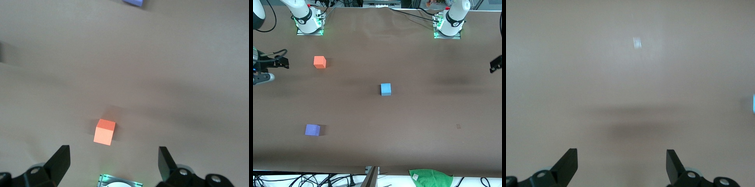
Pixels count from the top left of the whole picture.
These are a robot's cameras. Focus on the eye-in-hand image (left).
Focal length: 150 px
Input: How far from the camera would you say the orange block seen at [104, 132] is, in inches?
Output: about 20.2 in
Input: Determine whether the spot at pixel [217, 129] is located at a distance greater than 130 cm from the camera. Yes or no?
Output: no
